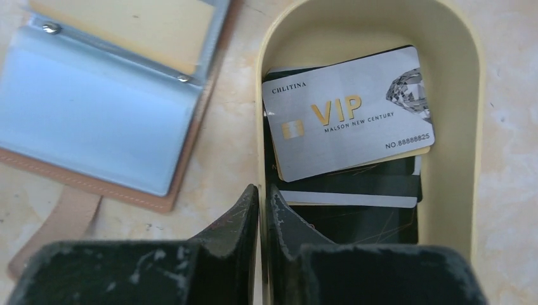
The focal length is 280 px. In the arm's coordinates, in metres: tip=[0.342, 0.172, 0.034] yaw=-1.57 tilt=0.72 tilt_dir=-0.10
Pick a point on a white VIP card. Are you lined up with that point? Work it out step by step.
White VIP card: at (348, 111)
Going straight down, the gripper lands at: (260, 187)
Gap right in the picture: about 0.045 m
Gap up in the picture: about 0.043 m
Picture right, in the arm's axes = (cos(yaw), sin(yaw)) = (cos(-1.57), sin(-1.57)) = (0.001, -1.000)
Picture up, in the arm's axes = (-sin(yaw), cos(yaw)) = (1.000, 0.001)
Move = gap right * picture right + gap up * picture up = 0.045 * (0.001, -1.000) + 0.043 * (1.000, 0.001) = (0.043, -0.045) m
Target = tip + move = (0.342, 0.172) + (0.043, -0.045) = (0.385, 0.127) m
Length of the move = sqrt(0.043^2 + (-0.045)^2) = 0.062 m
Lined up (within 0.02 m)? 0.062 >= 0.02, so no
